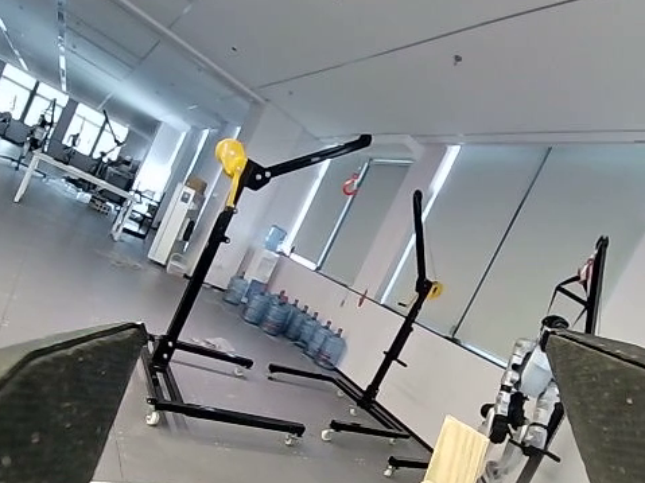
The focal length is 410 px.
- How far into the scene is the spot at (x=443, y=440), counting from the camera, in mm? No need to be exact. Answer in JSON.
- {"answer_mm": 300}
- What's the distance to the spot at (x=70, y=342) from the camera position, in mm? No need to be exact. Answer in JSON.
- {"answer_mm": 73}
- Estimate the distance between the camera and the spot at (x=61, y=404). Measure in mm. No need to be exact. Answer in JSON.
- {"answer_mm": 68}
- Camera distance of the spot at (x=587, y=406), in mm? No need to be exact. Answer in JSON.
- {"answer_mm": 72}
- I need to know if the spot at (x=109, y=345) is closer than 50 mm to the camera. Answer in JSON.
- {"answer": false}
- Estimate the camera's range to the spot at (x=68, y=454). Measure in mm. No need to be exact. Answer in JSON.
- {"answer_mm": 68}
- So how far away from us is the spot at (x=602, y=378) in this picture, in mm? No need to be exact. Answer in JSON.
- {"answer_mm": 69}
